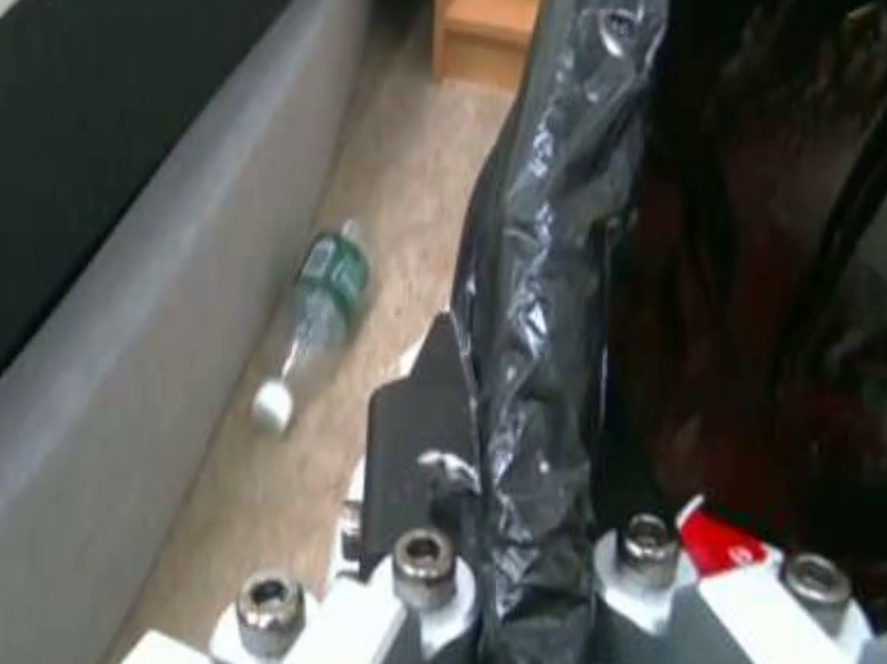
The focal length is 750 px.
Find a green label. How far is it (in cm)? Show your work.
Location: (336, 269)
Edge pixels: (304, 259), (364, 289)
Apparent span = √((364 - 304)² + (289 - 259)²) = 67 px
Physical span ≈ 5.4 cm
Distance from the camera = focal length × physical span / apparent span = 750 × 5.4 / 67 = 60.4 cm
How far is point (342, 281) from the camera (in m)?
0.63
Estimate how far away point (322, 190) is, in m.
0.74
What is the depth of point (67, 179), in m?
0.41
